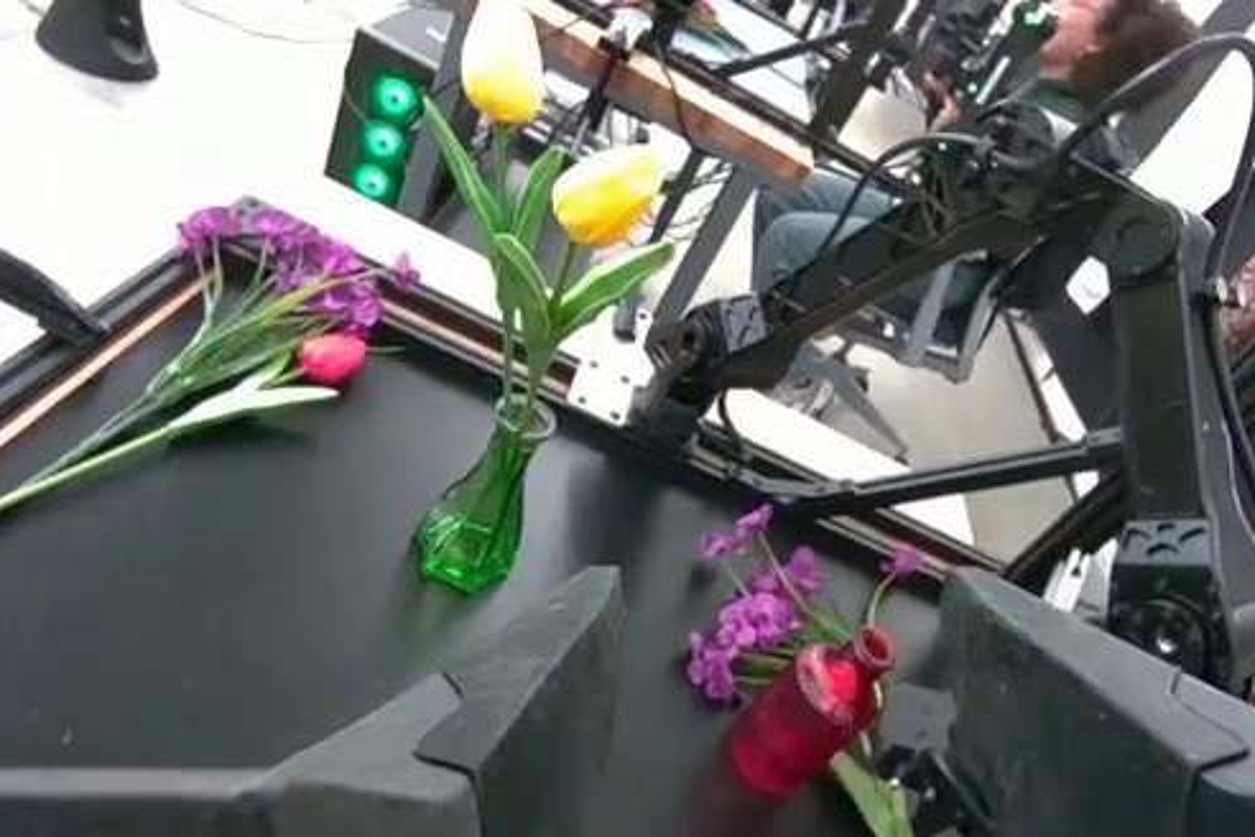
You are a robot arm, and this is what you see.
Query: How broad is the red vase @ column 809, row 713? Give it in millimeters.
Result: about 54 millimeters
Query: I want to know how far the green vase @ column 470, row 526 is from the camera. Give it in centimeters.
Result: about 50.6 centimeters
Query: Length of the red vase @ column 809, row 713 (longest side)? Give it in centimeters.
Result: about 12.8 centimeters
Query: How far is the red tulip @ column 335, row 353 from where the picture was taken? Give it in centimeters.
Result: about 56.9 centimeters
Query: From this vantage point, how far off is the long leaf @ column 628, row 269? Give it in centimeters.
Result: about 35.5 centimeters
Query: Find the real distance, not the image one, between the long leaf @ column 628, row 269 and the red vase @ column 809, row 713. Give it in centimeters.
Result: about 27.5 centimeters
